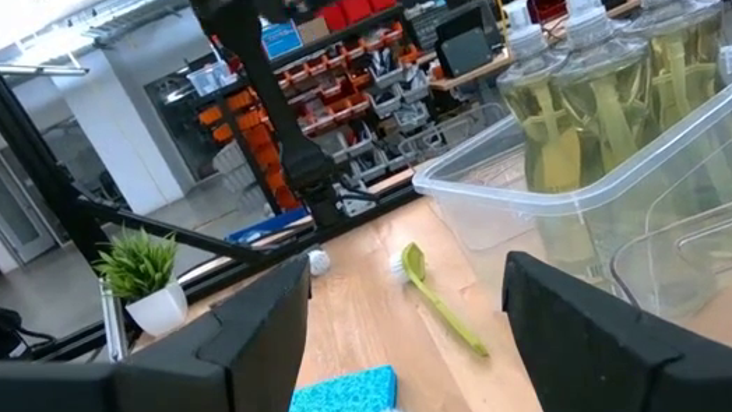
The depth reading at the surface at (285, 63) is 2.22m.
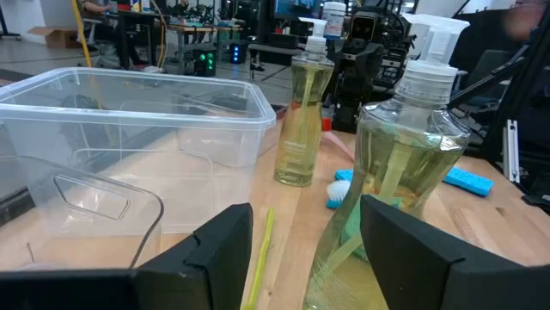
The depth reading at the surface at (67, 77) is 0.34m.
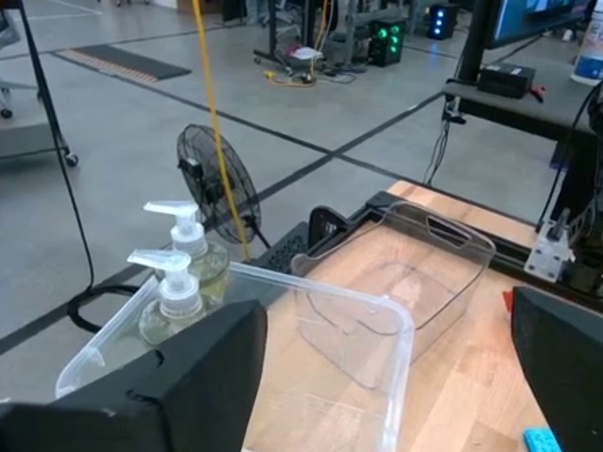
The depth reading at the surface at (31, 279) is 1.89m.
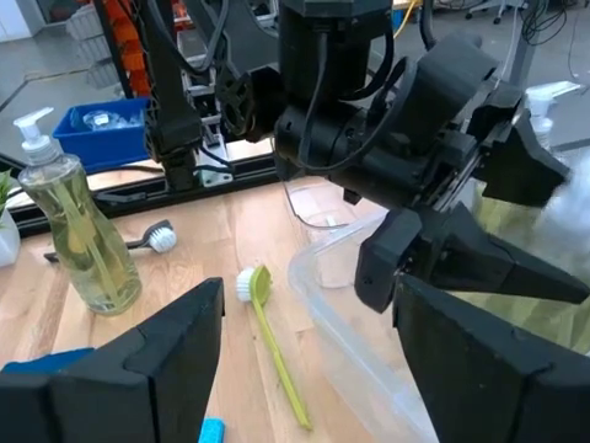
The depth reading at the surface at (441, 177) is 0.24m.
